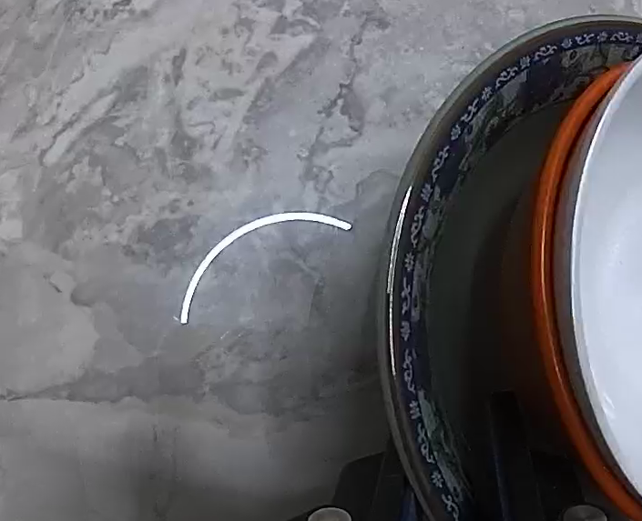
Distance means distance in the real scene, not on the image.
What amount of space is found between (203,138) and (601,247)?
0.364 ft

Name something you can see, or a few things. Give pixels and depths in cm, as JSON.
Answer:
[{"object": "orange bowl", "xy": [543, 269], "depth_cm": 9.0}, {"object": "blue-patterned plate", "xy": [422, 269], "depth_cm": 10.5}, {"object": "marble table", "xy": [108, 49], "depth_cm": 16.0}]

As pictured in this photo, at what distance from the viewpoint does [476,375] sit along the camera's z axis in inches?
4.41

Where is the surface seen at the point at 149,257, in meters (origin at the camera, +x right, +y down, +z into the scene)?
(-0.047, -0.001, 0.151)

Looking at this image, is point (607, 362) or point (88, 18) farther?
point (88, 18)

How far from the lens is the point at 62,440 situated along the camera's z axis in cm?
13.8

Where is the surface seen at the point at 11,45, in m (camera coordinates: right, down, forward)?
(-0.105, -0.068, 0.156)

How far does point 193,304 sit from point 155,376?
0.87 inches

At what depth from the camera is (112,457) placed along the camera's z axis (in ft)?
0.46

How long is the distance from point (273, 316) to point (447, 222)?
0.06 meters

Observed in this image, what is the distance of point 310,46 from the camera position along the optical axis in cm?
16.9

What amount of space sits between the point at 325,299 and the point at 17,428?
0.315 feet

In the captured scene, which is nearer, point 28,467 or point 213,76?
point 28,467

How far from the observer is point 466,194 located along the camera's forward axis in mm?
113

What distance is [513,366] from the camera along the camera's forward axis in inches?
4.11

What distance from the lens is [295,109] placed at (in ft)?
0.54

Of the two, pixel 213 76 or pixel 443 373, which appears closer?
pixel 443 373

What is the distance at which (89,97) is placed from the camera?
0.16m
